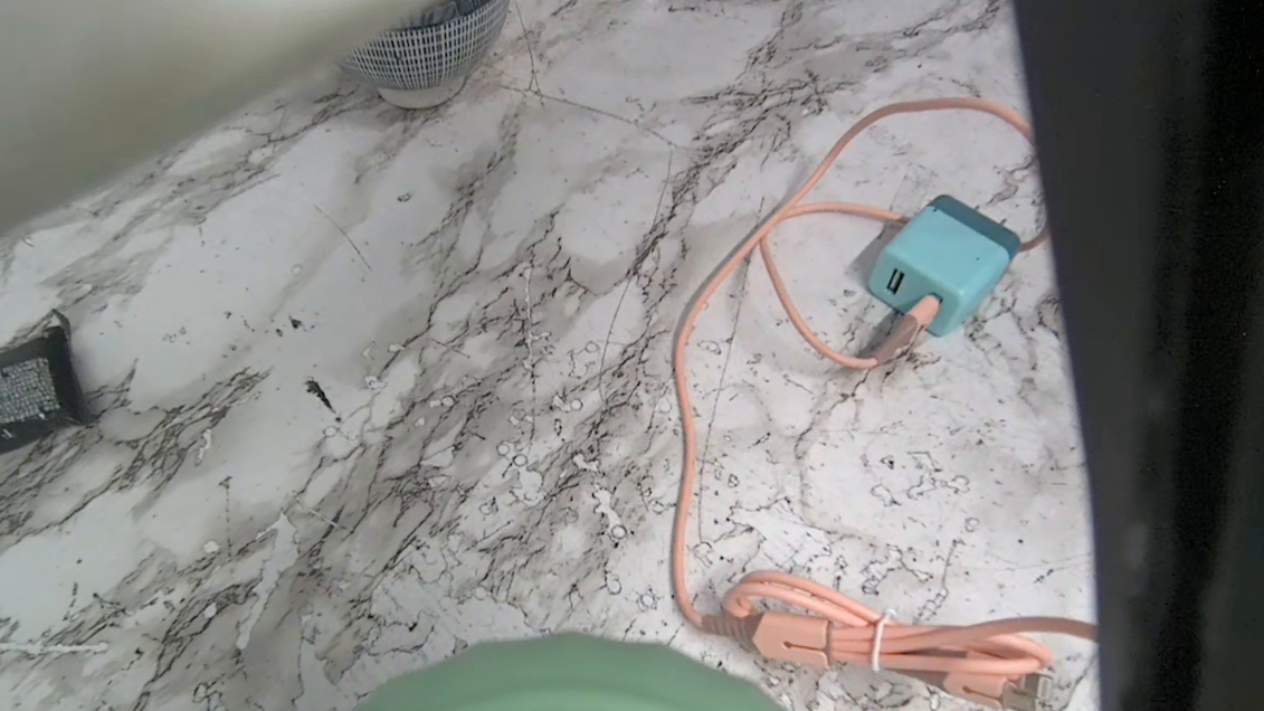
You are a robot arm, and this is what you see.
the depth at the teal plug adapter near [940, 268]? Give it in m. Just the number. 0.296
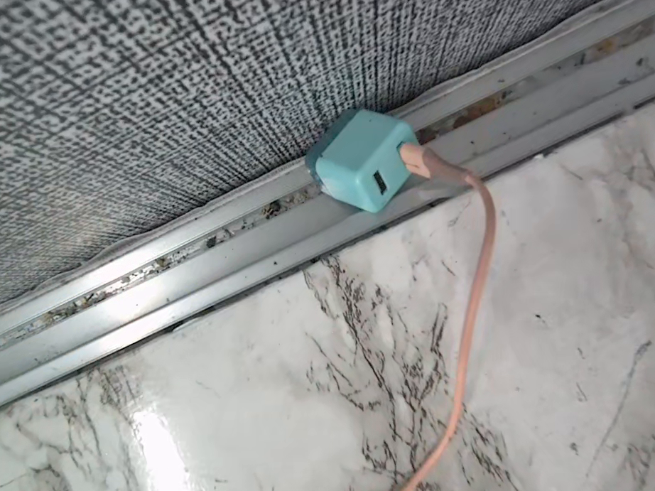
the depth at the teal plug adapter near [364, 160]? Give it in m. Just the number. 0.215
